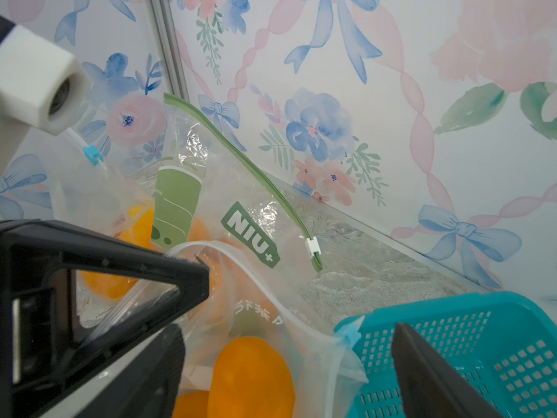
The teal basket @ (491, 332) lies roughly forty centimetres from the fingertips.
